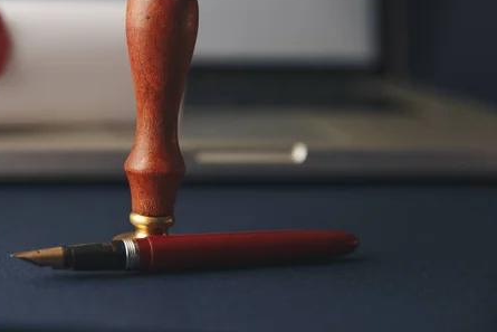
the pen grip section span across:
0.9 cm
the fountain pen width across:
1.2 cm
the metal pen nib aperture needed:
0.6 cm
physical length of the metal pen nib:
1.7 cm
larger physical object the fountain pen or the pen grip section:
the fountain pen
